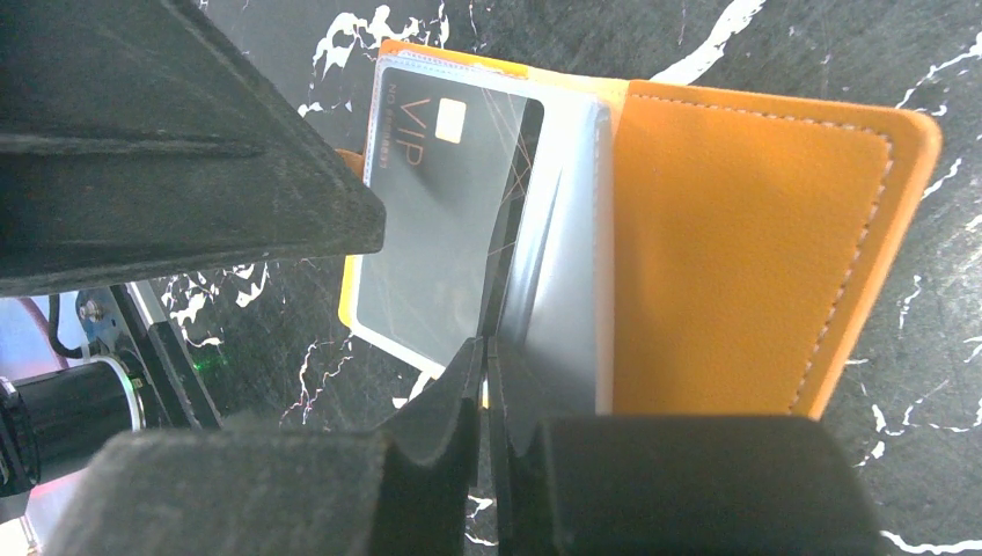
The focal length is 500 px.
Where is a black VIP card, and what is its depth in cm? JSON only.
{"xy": [459, 130], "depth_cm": 13.9}
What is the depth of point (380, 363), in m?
0.193
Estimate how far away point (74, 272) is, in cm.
8.6
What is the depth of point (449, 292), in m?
0.152
